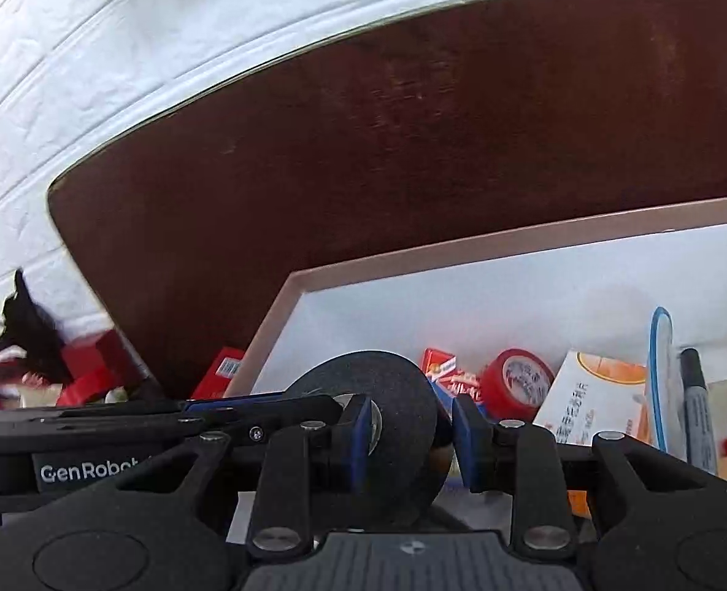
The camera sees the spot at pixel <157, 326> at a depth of 366 mm.
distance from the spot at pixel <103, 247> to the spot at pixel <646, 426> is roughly 392 mm
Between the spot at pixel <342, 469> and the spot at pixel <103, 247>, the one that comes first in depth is the spot at pixel <342, 469>.
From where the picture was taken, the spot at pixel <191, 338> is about 362 mm away.
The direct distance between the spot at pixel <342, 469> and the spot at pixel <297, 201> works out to 197 mm.
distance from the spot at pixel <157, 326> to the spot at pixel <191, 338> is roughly 35 mm
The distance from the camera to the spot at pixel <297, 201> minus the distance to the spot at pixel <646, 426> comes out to 74 mm.
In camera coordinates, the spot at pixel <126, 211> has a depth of 300 mm.
